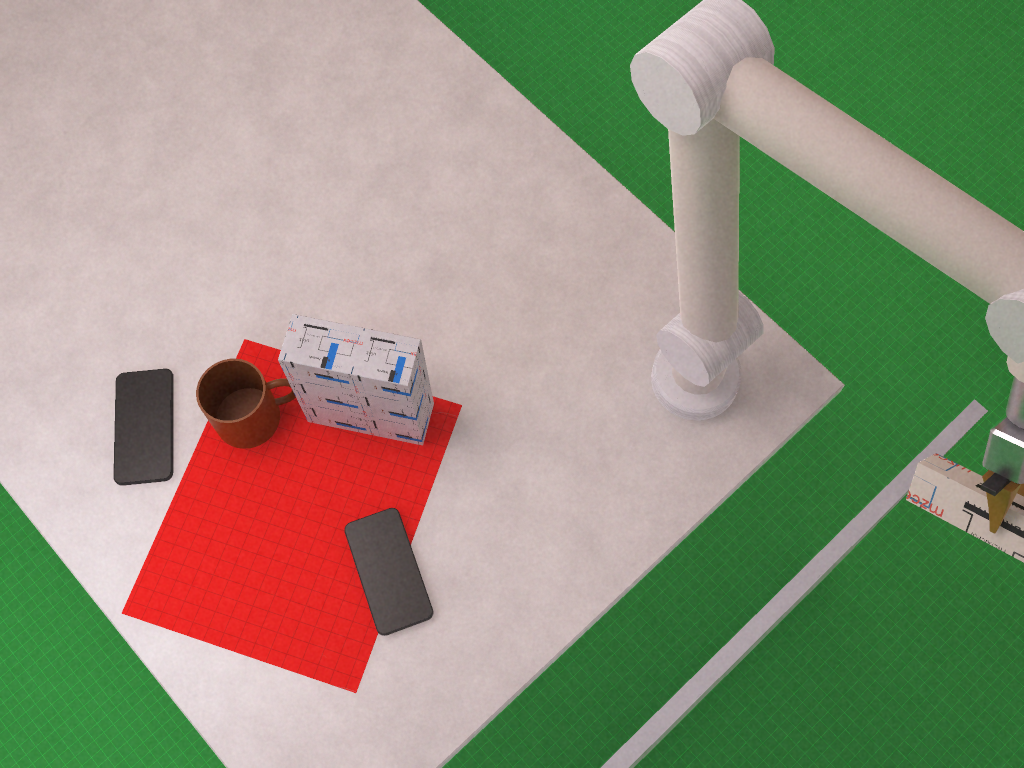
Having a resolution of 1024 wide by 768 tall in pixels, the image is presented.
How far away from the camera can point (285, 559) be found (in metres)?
1.551

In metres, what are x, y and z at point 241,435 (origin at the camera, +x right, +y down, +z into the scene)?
(-0.346, 0.066, 1.562)

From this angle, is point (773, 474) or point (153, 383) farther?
point (773, 474)

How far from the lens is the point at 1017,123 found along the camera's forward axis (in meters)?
2.549

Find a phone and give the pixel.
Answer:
(144, 427)

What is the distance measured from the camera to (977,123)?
255.1cm

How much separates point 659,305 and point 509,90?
0.411 m

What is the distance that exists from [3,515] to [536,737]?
41.78 inches

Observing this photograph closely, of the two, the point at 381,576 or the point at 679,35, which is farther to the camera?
the point at 381,576

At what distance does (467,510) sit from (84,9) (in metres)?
1.003

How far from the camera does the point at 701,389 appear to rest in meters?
1.576

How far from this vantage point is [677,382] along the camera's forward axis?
5.224ft

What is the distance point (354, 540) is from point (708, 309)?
534 mm

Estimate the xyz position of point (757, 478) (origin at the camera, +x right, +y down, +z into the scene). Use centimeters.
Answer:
(45.6, 17.5, 226.7)

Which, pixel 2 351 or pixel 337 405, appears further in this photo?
pixel 2 351

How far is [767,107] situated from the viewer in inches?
42.29

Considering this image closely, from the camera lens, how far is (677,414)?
1.608m

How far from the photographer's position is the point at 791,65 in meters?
2.612
